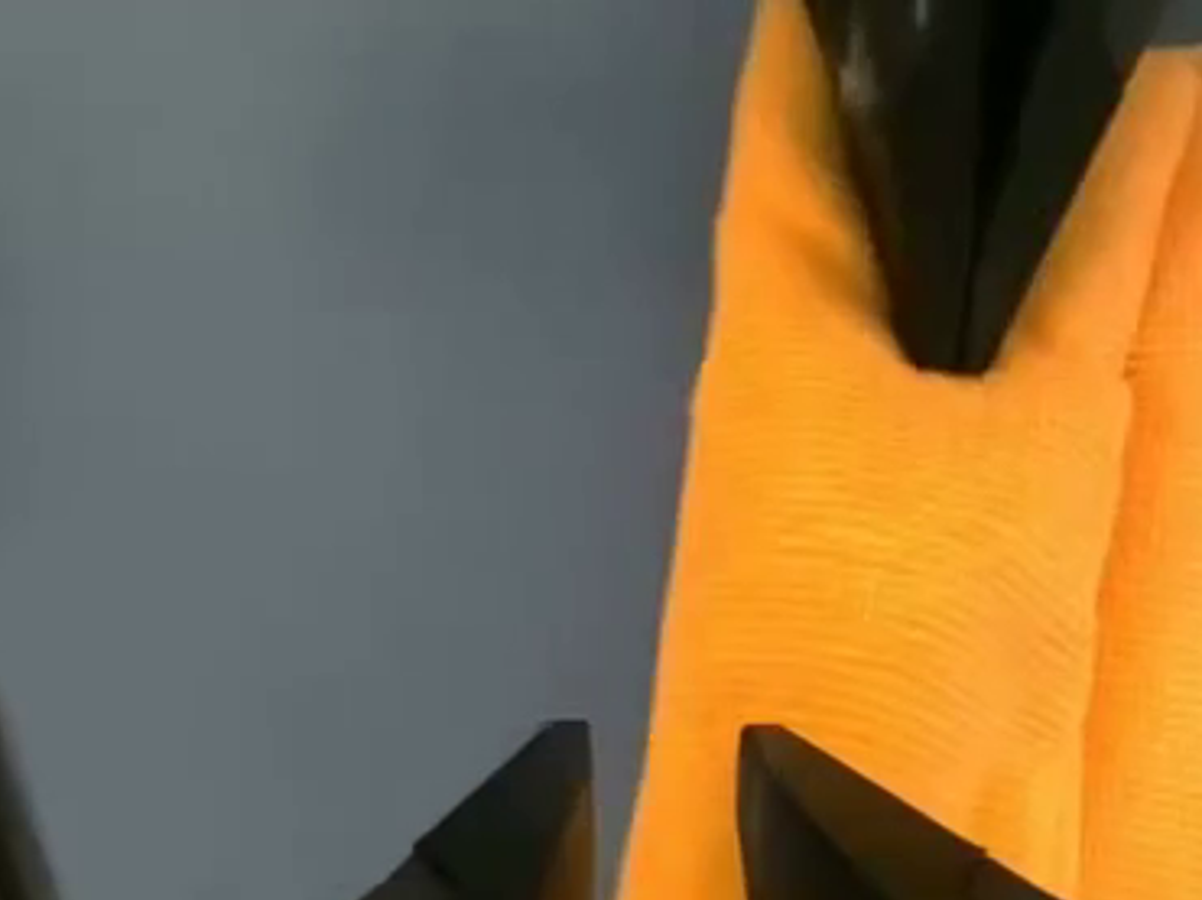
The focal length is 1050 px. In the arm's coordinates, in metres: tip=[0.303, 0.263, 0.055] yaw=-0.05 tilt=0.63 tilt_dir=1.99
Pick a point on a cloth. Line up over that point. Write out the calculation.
Cloth: pixel (937, 618)
Where the gripper would land: (677, 770)
Error right in the picture ≈ 0.029 m
Error up in the picture ≈ 0.018 m
Picture right, in the arm's axes = (cos(yaw), sin(yaw)) = (cos(-0.05), sin(-0.05)) = (0.999, -0.050)
Picture up, in the arm's axes = (-sin(yaw), cos(yaw)) = (0.050, 0.999)
Move = error right · picture right + error up · picture up = 0.029 · (0.999, -0.050) + 0.018 · (0.050, 0.999) = (0.030, 0.017) m
Target = tip + move = (0.303, 0.263) + (0.030, 0.017) = (0.333, 0.280) m
Length of the move = √(0.030² + 0.017²) = 0.034 m
Lined up to begin with (within 0.02 m)? 0.034 ≥ 0.02, so no
